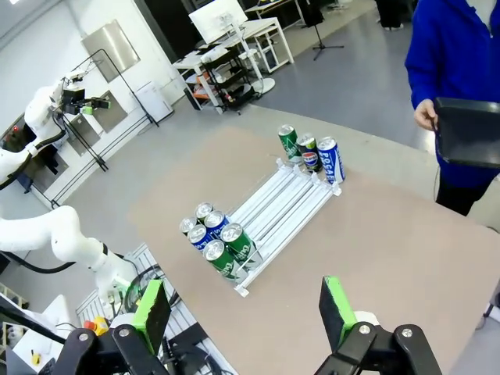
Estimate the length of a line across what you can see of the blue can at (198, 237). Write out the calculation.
True span ≈ 4.6 cm
Edge pixels: (193, 244), (206, 230)
Span in pixels = √((206 - 193)² + (244 - 230)²) = 19 px
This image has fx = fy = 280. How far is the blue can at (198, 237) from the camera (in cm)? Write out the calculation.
Distance = focal length · true span / span in pixels = 280 · 4.6 / 19 = 67.8 cm
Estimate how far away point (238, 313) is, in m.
0.631
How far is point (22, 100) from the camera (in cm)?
295.1
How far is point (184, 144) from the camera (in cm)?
327.7
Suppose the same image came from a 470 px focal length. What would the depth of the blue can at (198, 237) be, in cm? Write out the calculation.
Distance = focal length · true span / span in pixels = 470 · 4.6 / 19 = 113.8 cm
